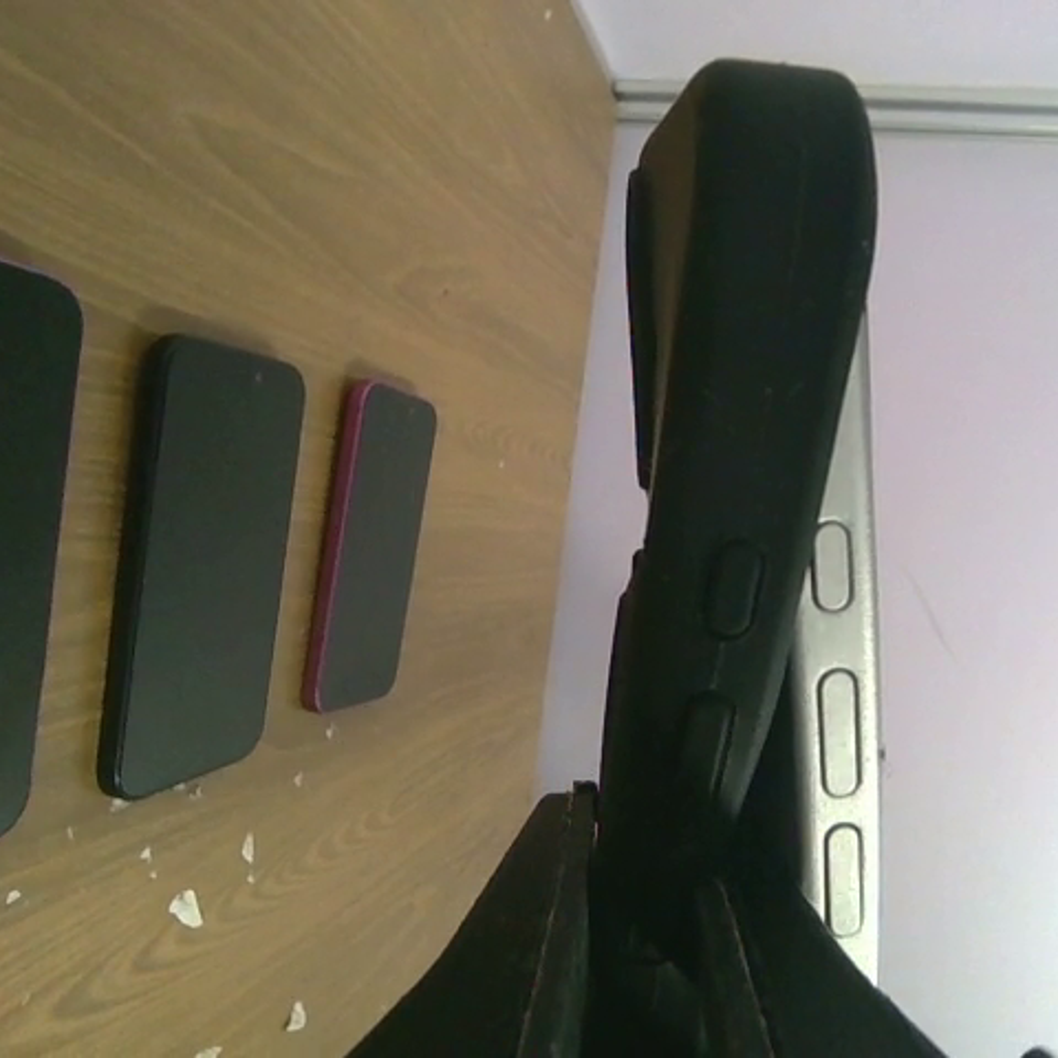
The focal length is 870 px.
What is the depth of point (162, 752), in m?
0.277
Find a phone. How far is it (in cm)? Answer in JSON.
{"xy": [219, 406], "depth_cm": 28.0}
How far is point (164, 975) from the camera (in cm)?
30.1
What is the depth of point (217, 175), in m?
0.276
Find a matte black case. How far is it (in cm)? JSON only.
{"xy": [9, 320], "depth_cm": 20.3}
